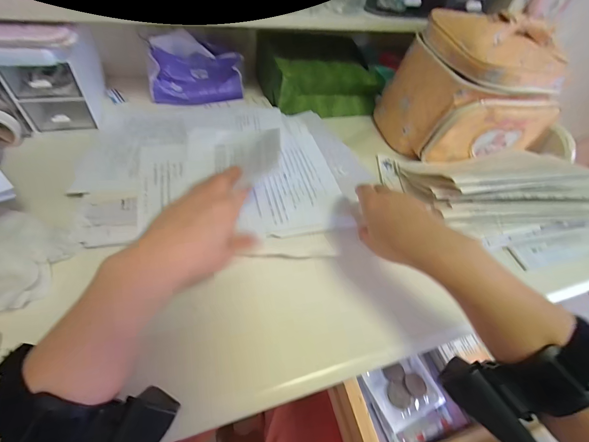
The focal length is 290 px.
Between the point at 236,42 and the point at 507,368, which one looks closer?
the point at 507,368

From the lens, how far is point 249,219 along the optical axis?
33.5 centimetres

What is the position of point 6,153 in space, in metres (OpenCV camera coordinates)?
(-0.359, -0.084, 0.360)

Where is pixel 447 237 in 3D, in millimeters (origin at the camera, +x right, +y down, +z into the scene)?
(120, 13, 226)

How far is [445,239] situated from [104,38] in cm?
59.1

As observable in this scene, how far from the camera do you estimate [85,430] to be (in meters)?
0.18

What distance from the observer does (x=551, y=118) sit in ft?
1.43

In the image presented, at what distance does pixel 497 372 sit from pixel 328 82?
1.503ft

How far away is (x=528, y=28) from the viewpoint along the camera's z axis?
0.41 m

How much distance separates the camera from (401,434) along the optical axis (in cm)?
28.4

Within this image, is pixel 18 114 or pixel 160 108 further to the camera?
pixel 160 108

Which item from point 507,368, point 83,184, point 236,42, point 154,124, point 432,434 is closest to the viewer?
point 507,368

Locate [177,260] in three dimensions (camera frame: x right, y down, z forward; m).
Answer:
(-0.087, 0.029, 0.214)

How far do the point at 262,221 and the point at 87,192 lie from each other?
0.21m

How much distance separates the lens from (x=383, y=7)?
1.504ft

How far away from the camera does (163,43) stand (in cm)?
46.7

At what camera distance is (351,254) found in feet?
1.11

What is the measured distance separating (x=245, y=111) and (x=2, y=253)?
35.2 centimetres

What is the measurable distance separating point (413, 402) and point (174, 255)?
0.945 feet

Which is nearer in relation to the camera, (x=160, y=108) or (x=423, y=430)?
(x=423, y=430)

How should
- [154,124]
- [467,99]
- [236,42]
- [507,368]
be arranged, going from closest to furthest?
[507,368] → [467,99] → [154,124] → [236,42]

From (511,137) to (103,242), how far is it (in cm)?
56.9

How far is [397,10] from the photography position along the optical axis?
0.46 metres
